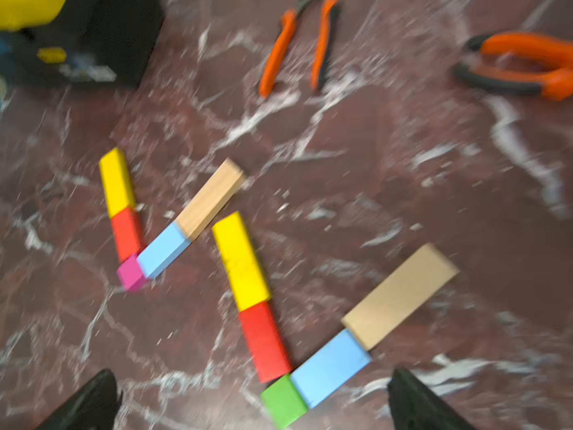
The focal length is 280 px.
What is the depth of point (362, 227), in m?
0.262
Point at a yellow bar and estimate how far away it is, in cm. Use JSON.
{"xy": [245, 275], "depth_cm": 27.4}
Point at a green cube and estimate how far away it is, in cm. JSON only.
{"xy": [284, 402], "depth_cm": 23.4}
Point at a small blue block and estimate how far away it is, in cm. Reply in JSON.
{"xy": [171, 243], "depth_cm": 31.4}
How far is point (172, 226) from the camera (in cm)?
32.0
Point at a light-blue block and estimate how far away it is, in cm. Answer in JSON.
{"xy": [341, 357], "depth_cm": 22.8}
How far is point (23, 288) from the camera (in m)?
0.401
